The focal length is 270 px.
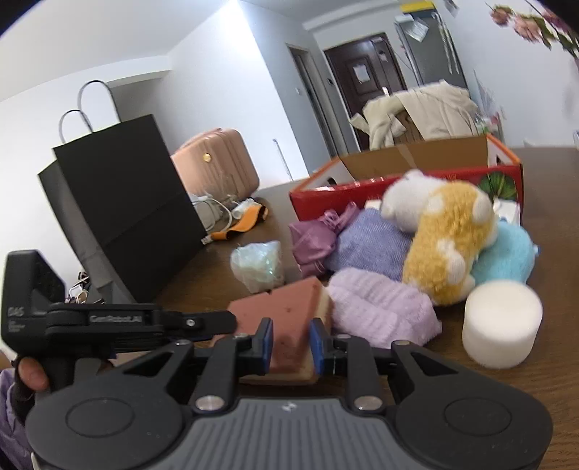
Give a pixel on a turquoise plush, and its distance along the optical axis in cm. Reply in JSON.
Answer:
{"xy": [507, 253], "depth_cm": 16.5}

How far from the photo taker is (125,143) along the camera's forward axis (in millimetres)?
408

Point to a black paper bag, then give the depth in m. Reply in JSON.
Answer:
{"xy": [123, 203], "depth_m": 0.402}

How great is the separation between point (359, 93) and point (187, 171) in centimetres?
444.4

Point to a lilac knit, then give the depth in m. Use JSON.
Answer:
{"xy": [380, 311], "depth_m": 0.172}

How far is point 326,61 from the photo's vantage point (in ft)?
12.51

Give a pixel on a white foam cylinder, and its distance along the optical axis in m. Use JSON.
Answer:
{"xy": [501, 322], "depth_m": 0.126}

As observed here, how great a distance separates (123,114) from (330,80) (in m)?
3.68

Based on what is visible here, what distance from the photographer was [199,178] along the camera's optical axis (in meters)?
0.73

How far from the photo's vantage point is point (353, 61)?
3.63 m

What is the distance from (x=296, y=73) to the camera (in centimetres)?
294.7

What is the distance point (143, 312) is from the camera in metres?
0.15

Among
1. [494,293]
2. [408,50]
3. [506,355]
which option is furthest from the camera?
[408,50]

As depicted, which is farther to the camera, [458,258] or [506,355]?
[458,258]

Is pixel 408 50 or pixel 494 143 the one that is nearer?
pixel 494 143

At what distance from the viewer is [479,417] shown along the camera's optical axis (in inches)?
1.60

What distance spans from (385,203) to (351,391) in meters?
0.22

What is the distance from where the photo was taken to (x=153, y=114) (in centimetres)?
331.7

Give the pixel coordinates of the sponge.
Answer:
(290,325)

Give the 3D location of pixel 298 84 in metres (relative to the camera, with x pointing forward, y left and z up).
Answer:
(2.949, -0.087, 2.293)

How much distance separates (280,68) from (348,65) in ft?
6.30

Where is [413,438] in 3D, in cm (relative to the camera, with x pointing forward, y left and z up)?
(4.0, -2.4, -3.5)
